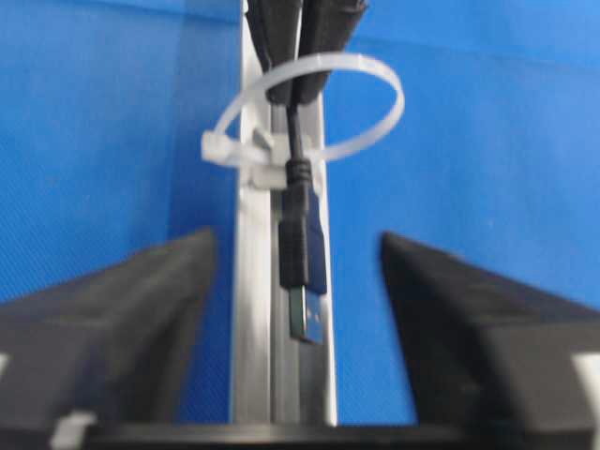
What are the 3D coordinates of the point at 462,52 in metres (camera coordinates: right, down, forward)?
(0.079, -0.077, 0.271)

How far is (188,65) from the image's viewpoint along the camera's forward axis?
245 millimetres

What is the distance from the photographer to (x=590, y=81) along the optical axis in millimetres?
276

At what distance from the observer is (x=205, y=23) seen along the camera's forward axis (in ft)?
0.84

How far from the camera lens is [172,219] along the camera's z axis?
0.694 ft

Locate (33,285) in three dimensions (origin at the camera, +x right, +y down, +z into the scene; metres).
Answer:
(-0.083, 0.021, 0.193)

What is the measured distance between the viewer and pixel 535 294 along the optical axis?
0.305ft

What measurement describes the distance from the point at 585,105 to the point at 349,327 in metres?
0.16

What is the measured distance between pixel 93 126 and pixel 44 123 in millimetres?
18

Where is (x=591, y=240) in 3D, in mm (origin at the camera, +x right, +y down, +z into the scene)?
(119, 8, 234)

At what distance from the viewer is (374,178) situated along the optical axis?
9.15 inches

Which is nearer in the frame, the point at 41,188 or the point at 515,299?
the point at 515,299

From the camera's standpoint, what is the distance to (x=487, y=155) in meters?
0.25

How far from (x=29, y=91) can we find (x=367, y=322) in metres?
0.15

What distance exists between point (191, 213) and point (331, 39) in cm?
8.3

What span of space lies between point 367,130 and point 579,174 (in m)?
0.09

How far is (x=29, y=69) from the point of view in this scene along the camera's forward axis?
0.23 meters

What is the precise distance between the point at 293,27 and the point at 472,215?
0.11 meters

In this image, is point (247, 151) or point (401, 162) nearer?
point (247, 151)

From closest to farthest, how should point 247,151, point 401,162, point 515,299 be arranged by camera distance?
point 515,299 < point 247,151 < point 401,162

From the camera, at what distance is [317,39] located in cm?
16.4

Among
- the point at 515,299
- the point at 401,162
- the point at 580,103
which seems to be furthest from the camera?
the point at 580,103

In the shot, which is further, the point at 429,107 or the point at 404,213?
the point at 429,107
